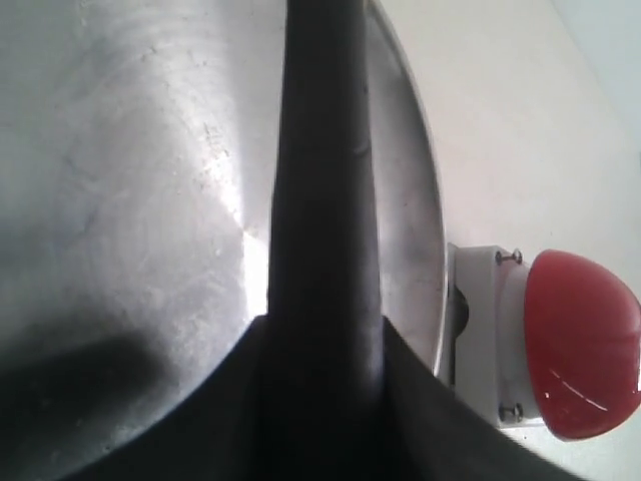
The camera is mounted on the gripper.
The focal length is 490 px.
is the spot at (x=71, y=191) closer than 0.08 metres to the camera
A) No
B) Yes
A)
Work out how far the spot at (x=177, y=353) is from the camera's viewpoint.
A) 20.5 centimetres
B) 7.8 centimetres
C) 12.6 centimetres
C)
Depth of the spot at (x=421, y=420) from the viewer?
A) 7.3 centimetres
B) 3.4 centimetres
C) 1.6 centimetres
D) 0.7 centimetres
A)
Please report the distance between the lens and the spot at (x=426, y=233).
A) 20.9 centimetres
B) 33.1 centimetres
A)
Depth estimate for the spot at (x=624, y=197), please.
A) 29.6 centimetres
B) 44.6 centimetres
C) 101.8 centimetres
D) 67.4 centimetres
D)
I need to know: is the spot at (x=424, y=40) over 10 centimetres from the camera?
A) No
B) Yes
B)
